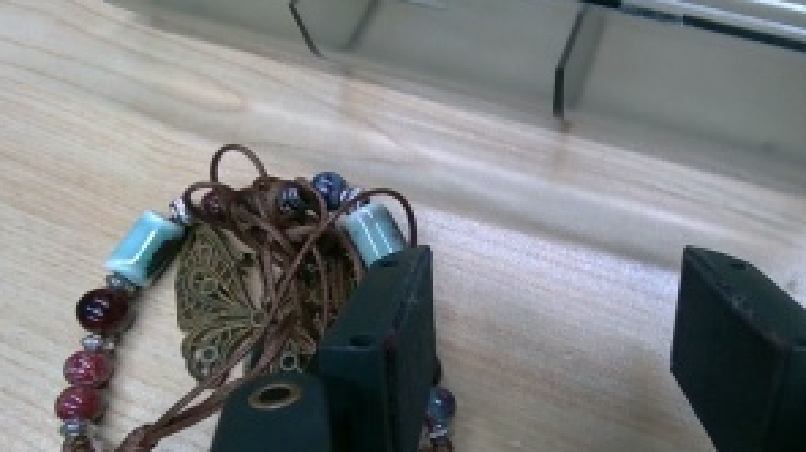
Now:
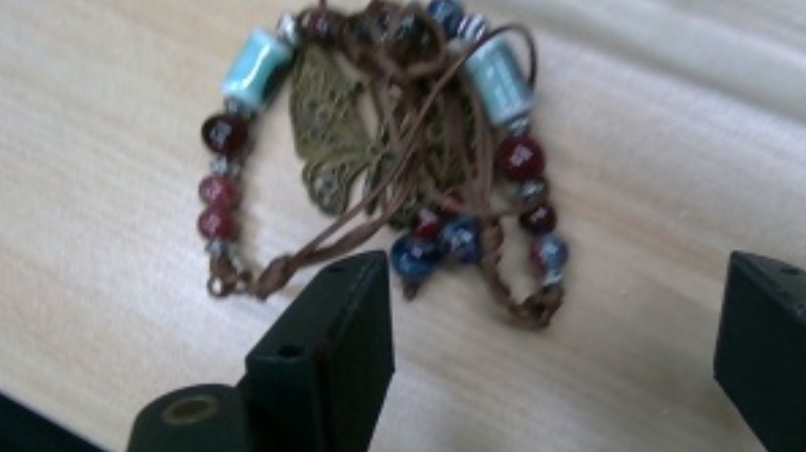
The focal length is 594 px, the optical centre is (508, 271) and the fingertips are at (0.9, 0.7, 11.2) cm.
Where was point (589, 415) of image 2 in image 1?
out of view
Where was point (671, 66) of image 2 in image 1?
[542, 225]
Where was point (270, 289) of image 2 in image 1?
out of view
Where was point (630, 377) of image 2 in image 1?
out of view
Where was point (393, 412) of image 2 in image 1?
out of view
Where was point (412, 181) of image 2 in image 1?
[292, 337]
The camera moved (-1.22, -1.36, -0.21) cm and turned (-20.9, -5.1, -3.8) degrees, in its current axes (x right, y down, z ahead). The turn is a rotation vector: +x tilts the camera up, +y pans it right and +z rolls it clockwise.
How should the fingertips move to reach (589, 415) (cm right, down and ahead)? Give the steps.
Same point in image 1: out of view, so can't triangulate
Estimated depth ≈ 12.3 cm
Right of the camera = (x - centre x) · depth / focal length = (589 - 508) · 12.3 / 594 = 1.7 cm
Down from the camera = (y - centre y) · depth / focal length = (415 - 271) · 12.3 / 594 = 3.0 cm
From the fingertips = (right, down, depth) - fingertips = (1.7, 3.0, 12.3) - (0.9, 0.7, 11.2) = (0.8, 2.3, 1.1) cm
Between the fingers? no
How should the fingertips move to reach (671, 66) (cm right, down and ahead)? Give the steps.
Same point in image 1: (542, 225)
Lens distortion: small
Without the rotation = (542, 225) rotated by (20.9, 5.1, 3.8) degrees = (613, -7)
Shift in y = -7 - 66 = -73 px
Pixels from centre = -7 - 271 = -278 px
Depth = (focal length · move down - pixels from centre · move ahead) / shift = (594 · (-1.36) - (-278) · (-0.21)) / (-73) = (-807.84 - 58.38) / (-73) = -866.22 / (-73) = 11.9 cm
Right of the camera = (x - centre x) · depth / focal length = (671 - 508) · 11.9 / 594 = 3.3 cm
Down from the camera = (y - centre y) · depth / focal length = (66 - 271) · 11.9 / 594 = -4.1 cm
From the fingertips = (right, down, depth) - fingertips = (3.3, -4.1, 11.9) - (0.9, 0.7, 11.2) = (2.4, -4.8, 0.7) cm
Between the fingers? no
